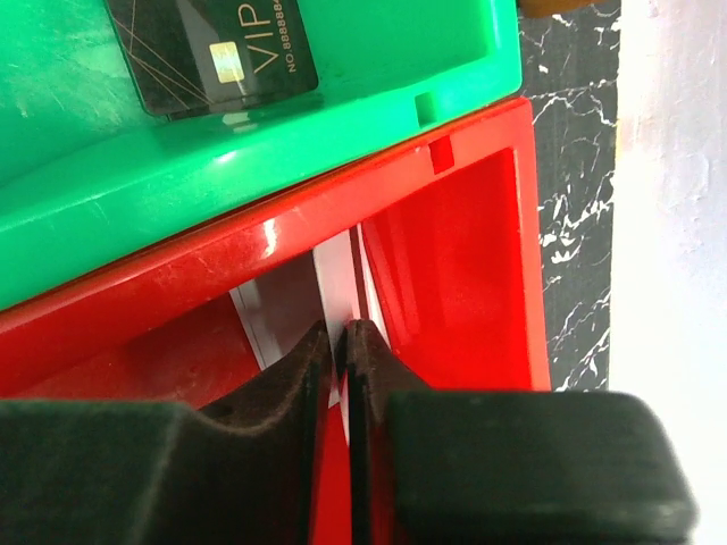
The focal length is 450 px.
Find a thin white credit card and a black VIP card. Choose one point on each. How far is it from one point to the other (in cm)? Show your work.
Thin white credit card: at (339, 278), depth ≈ 13.5 cm
Black VIP card: at (210, 51), depth ≈ 13.3 cm
Gap in the image plane ≈ 7.8 cm
Depth gap = 13.5 - 13.3 = 0.2 cm
Straight-line distance = √(gap in the image plane² + depth gap²) = √(7.8² + 0.2²) = 7.8 cm
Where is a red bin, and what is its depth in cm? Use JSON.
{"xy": [477, 250], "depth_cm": 13.5}
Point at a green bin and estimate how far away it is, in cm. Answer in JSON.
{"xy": [375, 125], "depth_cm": 8.6}
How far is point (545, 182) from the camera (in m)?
0.26
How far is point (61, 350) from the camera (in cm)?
6.1
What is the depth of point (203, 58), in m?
0.13
